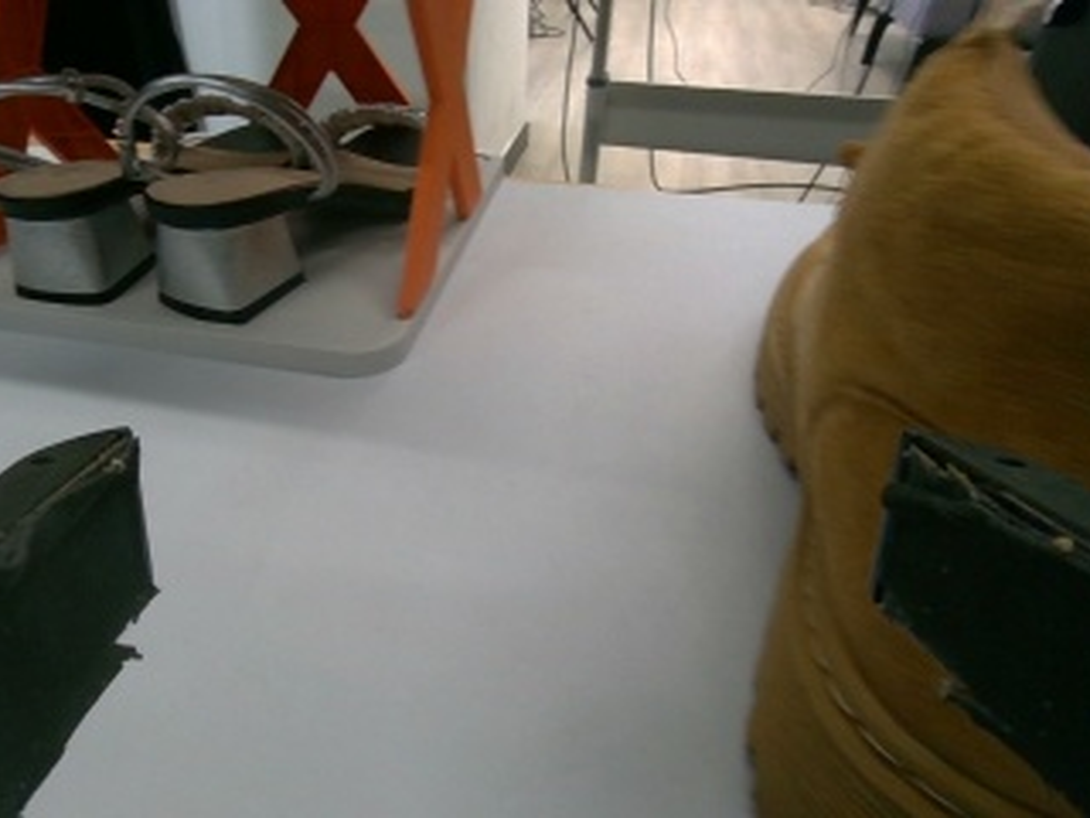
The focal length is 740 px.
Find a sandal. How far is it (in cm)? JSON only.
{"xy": [229, 264], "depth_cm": 30.9}
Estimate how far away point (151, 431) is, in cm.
28.0
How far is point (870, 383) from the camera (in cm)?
13.8
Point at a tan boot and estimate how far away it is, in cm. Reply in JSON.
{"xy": [965, 318], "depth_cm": 11.5}
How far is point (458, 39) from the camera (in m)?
0.323
